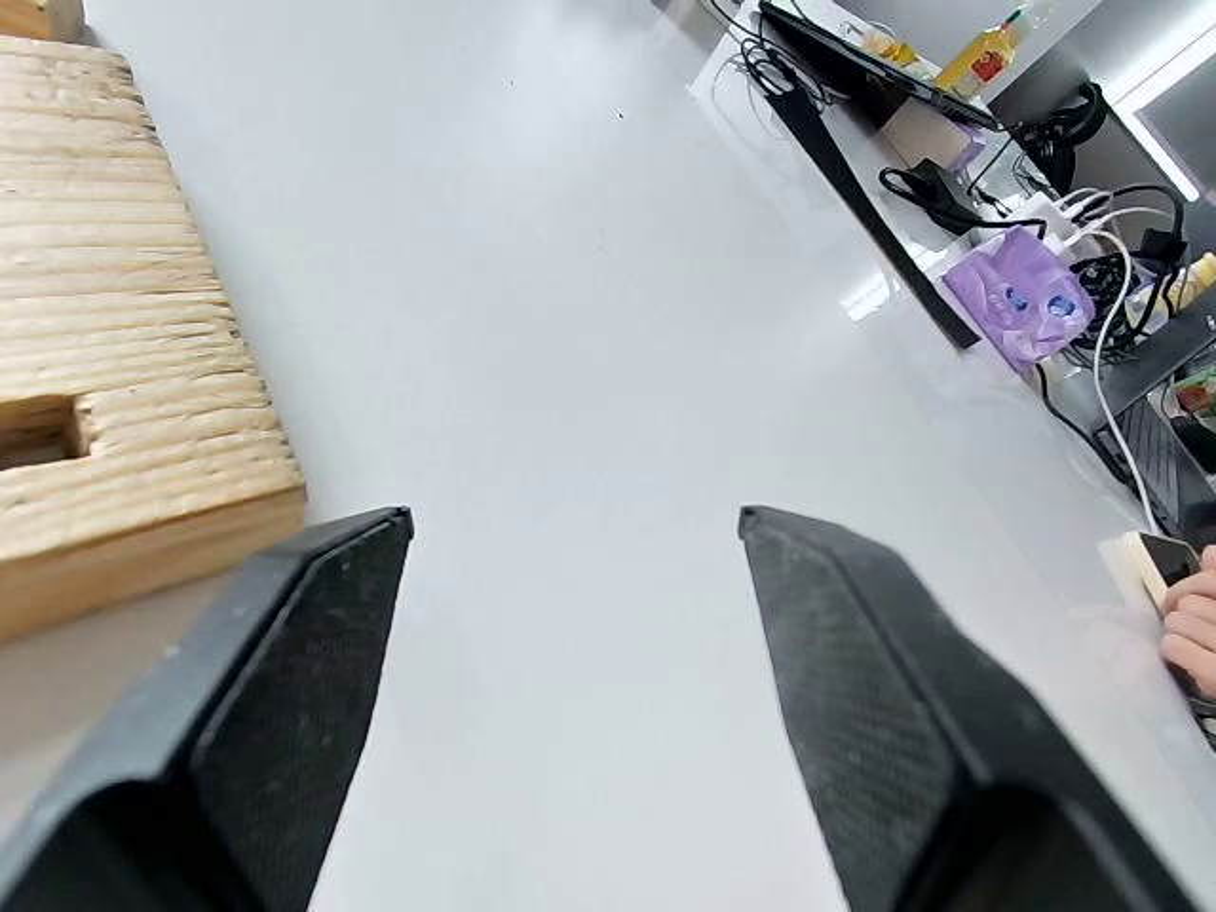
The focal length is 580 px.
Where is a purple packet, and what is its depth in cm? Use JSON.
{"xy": [1028, 303], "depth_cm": 51.0}
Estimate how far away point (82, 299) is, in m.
0.12
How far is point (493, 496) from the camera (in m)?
0.18
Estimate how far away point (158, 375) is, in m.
0.12
